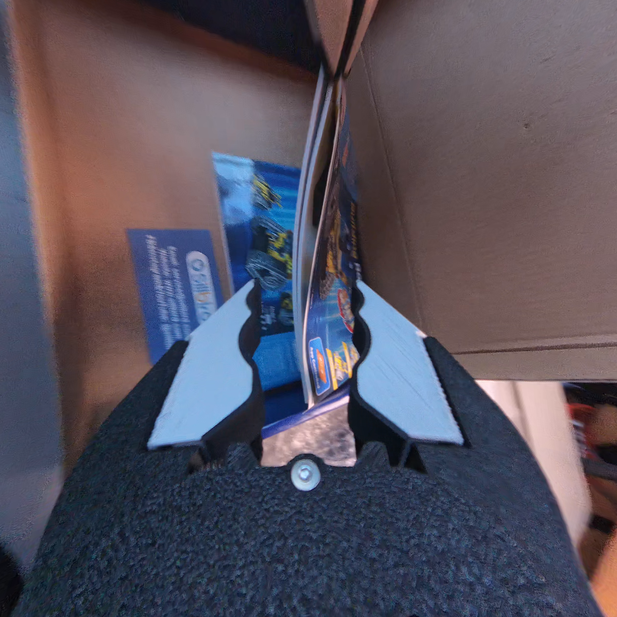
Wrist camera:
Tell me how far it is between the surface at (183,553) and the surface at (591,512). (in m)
0.720
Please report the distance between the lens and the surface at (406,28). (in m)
0.199
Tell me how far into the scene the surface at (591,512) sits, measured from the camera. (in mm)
446
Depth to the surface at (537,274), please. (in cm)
15.0
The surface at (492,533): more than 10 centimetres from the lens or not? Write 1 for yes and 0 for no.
0
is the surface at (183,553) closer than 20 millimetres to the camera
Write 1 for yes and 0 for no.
0
